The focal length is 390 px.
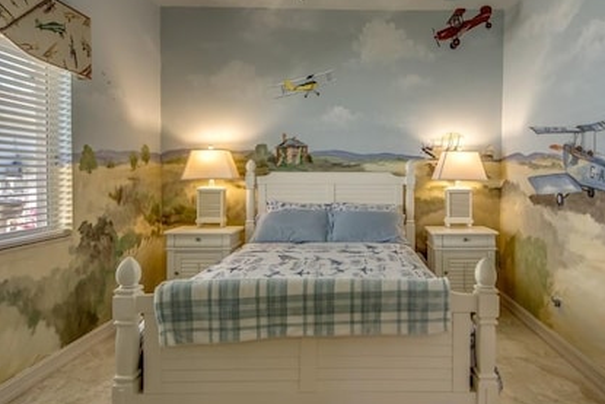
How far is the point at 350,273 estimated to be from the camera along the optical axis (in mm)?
2285

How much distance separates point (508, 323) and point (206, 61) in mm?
3590

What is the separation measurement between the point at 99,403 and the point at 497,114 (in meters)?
3.75

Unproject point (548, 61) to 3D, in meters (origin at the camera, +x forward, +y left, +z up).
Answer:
(2.74, -1.84, 1.05)

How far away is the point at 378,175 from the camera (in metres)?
3.63

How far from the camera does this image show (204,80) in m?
3.88

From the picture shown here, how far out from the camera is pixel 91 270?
3.04 m

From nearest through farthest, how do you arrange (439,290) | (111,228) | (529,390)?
(439,290) → (529,390) → (111,228)

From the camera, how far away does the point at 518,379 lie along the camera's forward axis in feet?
7.37

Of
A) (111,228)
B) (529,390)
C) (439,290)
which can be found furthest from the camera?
(111,228)

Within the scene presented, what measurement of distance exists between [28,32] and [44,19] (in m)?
0.17

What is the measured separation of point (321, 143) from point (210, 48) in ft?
4.50

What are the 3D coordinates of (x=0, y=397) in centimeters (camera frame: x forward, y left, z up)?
(229, 156, -103)

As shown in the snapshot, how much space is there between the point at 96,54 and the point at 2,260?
61.3 inches

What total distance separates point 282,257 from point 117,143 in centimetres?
166

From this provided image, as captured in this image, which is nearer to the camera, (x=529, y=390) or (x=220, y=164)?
(x=529, y=390)

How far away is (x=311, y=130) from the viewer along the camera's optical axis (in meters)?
3.79

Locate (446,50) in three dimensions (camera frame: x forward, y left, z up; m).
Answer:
(3.58, -1.38, 1.44)

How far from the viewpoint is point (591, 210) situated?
2.23m

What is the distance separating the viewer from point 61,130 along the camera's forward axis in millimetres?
2797

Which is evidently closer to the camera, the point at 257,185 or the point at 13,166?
the point at 13,166

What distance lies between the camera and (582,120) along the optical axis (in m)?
2.33

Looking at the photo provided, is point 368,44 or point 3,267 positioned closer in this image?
point 3,267
